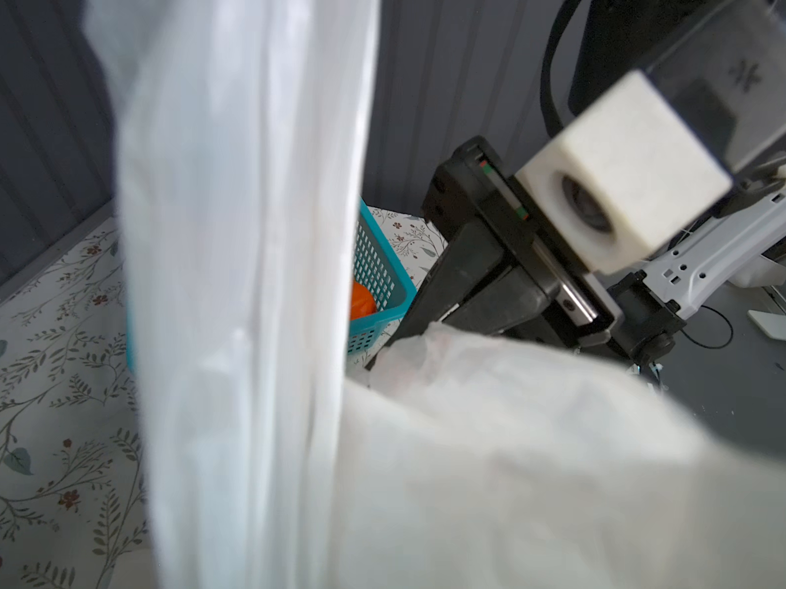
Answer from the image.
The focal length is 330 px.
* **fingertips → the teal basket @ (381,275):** 33.5 centimeters
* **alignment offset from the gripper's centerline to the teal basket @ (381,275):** 4.6 centimeters to the left / 7.9 centimeters down
